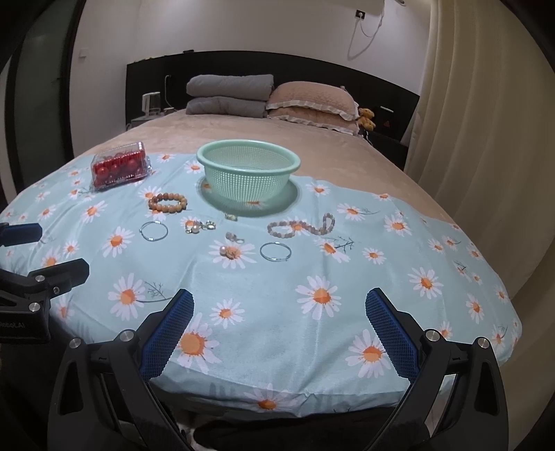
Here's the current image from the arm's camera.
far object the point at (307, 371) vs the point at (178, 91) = point at (178, 91)
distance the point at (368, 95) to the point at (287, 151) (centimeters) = 169.4
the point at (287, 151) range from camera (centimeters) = 45.8
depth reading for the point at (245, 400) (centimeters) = 16.6
